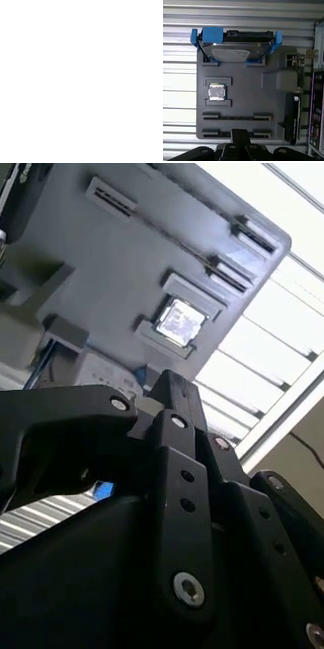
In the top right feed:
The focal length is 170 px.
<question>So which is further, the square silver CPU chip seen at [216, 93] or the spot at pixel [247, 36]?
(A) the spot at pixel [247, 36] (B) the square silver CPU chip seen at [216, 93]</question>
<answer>(B) the square silver CPU chip seen at [216, 93]</answer>
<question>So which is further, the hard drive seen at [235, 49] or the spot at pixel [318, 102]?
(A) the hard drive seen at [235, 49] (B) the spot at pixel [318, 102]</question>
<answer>(B) the spot at pixel [318, 102]</answer>
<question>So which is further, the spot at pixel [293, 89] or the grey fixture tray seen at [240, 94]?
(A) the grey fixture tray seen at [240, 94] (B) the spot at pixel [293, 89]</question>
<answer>(A) the grey fixture tray seen at [240, 94]</answer>
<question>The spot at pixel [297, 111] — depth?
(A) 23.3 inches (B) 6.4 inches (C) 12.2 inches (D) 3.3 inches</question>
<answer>(C) 12.2 inches</answer>
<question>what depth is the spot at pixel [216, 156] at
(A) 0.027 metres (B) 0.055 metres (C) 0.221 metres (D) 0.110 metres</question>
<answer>(D) 0.110 metres</answer>
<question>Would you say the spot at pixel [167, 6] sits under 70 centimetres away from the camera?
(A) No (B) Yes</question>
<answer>(B) Yes</answer>
